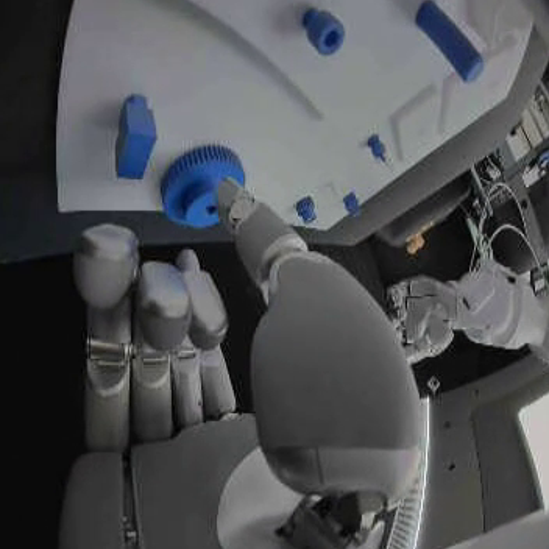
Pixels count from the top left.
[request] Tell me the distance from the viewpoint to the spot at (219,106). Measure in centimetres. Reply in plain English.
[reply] From the lens, the spot at (219,106) is about 9.9 centimetres away.
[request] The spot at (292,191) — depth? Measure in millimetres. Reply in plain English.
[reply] The spot at (292,191) appears at a camera distance of 216 millimetres.
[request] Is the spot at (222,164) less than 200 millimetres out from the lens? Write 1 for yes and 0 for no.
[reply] 1
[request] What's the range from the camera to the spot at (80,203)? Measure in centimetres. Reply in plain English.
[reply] From the viewpoint of this photo, the spot at (80,203) is 9.3 centimetres away.
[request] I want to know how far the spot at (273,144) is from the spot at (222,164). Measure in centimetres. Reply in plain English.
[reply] Taking depth into account, the spot at (273,144) and the spot at (222,164) are 4.6 centimetres apart.
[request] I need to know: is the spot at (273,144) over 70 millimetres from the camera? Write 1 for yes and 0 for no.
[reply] 1
